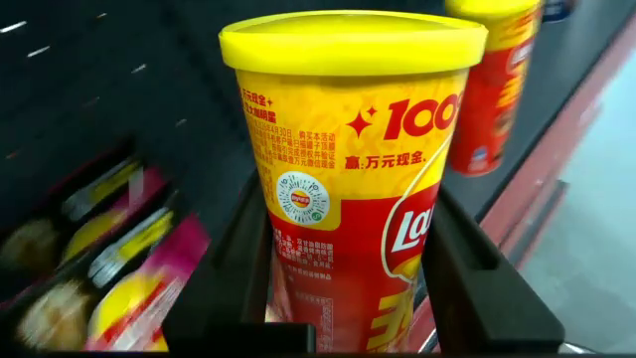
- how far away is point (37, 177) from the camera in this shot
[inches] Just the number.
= 13
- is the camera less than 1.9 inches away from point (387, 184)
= No.
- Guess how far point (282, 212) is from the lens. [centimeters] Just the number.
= 9
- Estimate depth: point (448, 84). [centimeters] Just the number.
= 7
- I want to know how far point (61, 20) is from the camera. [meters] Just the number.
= 0.29
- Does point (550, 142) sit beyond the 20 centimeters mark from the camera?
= Yes.
